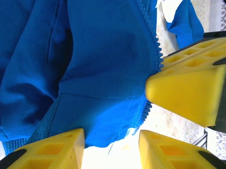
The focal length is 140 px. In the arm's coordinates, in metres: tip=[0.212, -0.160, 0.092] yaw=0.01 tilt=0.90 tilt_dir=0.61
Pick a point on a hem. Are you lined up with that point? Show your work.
Hem: pixel (102, 127)
Where the gripper would land, going straight down: (99, 132)
Error right in the picture ≈ 0.002 m
Error up in the picture ≈ 0.004 m
Picture right, in the arm's axes = (cos(yaw), sin(yaw)) = (cos(0.01), sin(0.01)) = (1.000, 0.010)
Picture up, in the arm's axes = (-sin(yaw), cos(yaw)) = (-0.010, 1.000)
Move = error right * picture right + error up * picture up = 0.002 * (1.000, 0.010) + 0.004 * (-0.010, 1.000) = (0.002, 0.004) m
Target = tip + move = (0.212, -0.160) + (0.002, 0.004) = (0.214, -0.156) m
Length of the move = sqrt(0.002^2 + 0.004^2) = 0.004 m
Lined up (within 0.02 m)? 0.004 < 0.02, so yes
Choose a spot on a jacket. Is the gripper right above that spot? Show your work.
Jacket: pixel (99, 63)
Where the gripper would land, going straight down: (99, 132)
Error right in the picture ≈ -0.003 m
Error up in the picture ≈ 0.050 m
Picture right, in the arm's axes = (cos(yaw), sin(yaw)) = (cos(0.01), sin(0.01)) = (1.000, 0.010)
Picture up, in the arm's axes = (-sin(yaw), cos(yaw)) = (-0.010, 1.000)
Move = error right * picture right + error up * picture up = -0.003 * (1.000, 0.010) + 0.050 * (-0.010, 1.000) = (-0.004, 0.050) m
Target = tip + move = (0.212, -0.160) + (-0.004, 0.050) = (0.208, -0.110) m
Length of the move = sqrt((-0.004)^2 + 0.050^2) = 0.050 m
Lined up (within 0.02 m)? 0.050 >= 0.02, so no
